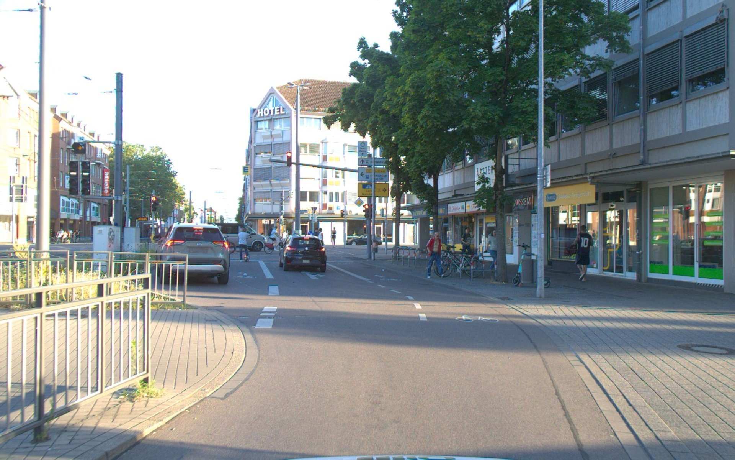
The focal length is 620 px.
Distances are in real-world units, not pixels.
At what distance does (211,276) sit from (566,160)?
564 inches

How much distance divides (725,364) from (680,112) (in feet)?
41.0

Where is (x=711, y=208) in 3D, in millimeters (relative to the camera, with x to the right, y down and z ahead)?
(10790, -541, 19752)

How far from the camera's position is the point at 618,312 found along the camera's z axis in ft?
40.1

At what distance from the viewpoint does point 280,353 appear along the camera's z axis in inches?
292

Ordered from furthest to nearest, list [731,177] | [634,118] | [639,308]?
[634,118]
[731,177]
[639,308]

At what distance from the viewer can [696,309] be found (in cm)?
1298

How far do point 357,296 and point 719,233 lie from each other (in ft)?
32.1

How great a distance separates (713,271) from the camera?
16.7 metres

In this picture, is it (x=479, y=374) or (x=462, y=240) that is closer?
(x=479, y=374)

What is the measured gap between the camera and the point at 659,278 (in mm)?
18753

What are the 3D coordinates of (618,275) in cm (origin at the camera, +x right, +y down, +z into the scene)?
(828, 159, 2086)

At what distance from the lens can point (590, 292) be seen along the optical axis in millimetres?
16720

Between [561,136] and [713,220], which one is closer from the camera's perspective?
[713,220]

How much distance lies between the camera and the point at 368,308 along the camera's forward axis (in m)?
12.3

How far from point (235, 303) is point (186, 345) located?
5347 mm

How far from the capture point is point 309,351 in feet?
25.0

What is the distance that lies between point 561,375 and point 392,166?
26926 millimetres

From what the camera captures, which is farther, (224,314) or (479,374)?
(224,314)

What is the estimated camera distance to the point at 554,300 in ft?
47.5

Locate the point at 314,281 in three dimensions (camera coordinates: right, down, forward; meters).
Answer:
(-1.90, 1.69, 20.03)

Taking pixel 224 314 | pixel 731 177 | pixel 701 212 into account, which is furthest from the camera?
pixel 701 212

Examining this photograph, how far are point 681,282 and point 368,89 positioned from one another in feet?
45.8
